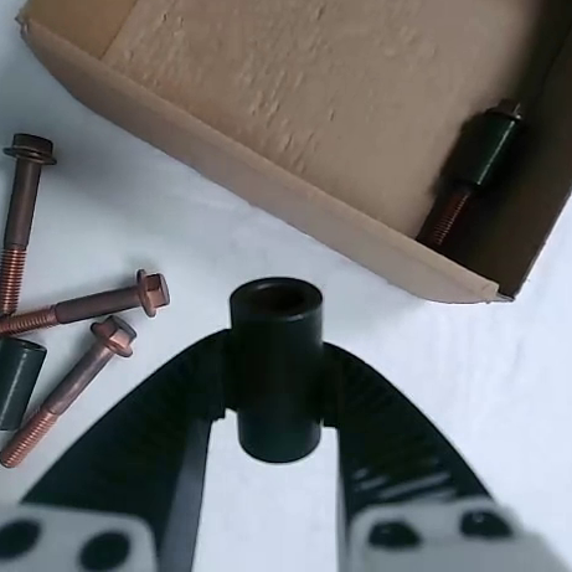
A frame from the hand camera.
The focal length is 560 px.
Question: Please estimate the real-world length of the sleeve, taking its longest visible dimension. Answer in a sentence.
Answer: Based on the photo, the length of the sleeve is estimated at 4.4 cm.

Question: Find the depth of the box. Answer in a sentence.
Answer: In camera coordinates, the box has a depth of 21.5 cm.

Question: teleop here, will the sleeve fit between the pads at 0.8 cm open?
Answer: no

